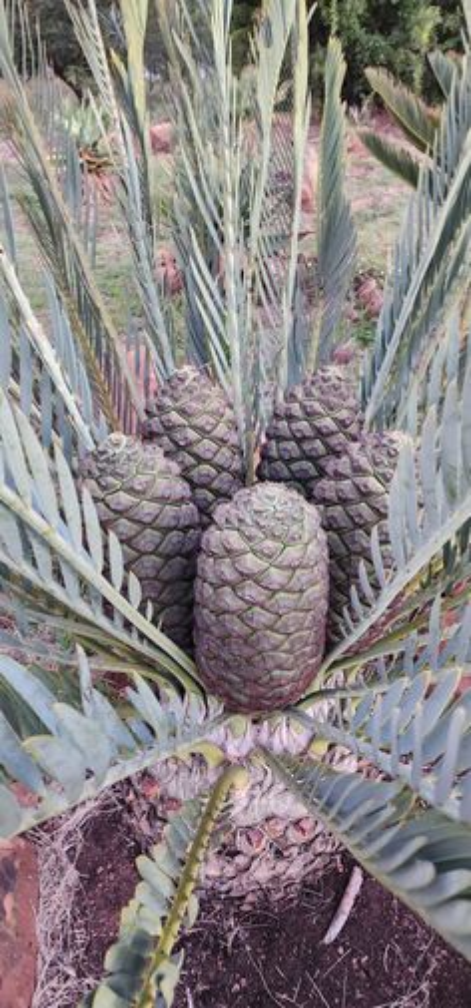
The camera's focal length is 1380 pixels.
Out of the cycad cone at (262, 599) and the cycad frond at (332, 206), the one further from the camera is the cycad frond.
In the comparison between the spot at (322, 340) and the spot at (308, 611), the closer to the camera is the spot at (308, 611).
The 3D distance between the cycad cone at (262, 599) and the cycad frond at (332, 206) comes to 3.2 ft.
Judging by eye, the spot at (210, 583) is 6.5 ft from the camera.
The camera sees the spot at (466, 398) at a depth of 5.7 ft.
The spot at (210, 583) and the spot at (466, 398) are 1.6 ft apart.
